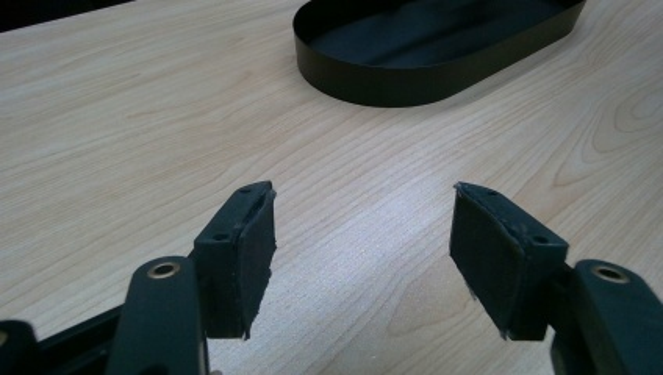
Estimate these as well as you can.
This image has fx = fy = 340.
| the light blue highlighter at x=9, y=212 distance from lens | No light blue highlighter visible |
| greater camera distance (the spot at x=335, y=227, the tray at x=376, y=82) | The tray at x=376, y=82 |
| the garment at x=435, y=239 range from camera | Not visible |
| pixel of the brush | Brush not found |
